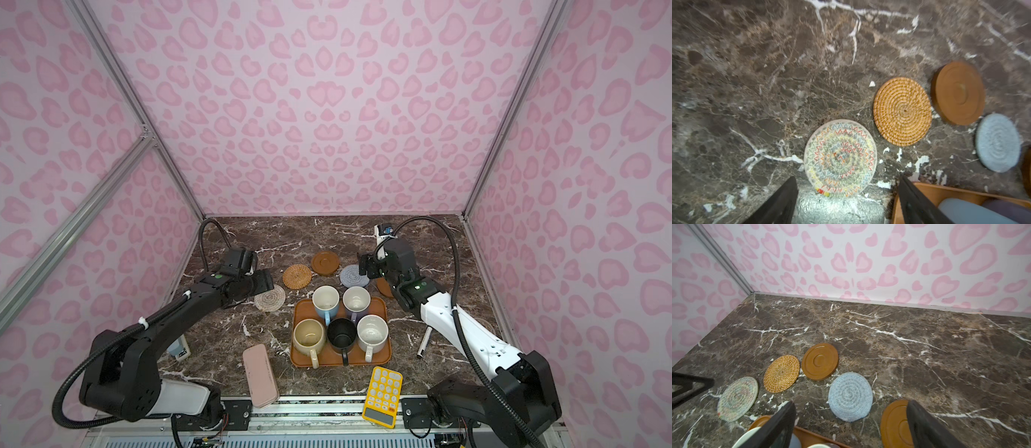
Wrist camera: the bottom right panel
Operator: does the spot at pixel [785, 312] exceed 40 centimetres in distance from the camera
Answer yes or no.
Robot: yes
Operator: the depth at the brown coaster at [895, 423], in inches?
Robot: around 10.2 inches
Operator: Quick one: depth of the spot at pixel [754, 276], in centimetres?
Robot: around 61.3 centimetres
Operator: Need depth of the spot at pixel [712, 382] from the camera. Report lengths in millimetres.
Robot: around 268 millimetres
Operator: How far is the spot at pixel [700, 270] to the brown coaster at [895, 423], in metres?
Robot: around 0.875 metres
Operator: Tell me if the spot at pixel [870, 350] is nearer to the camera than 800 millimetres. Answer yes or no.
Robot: yes
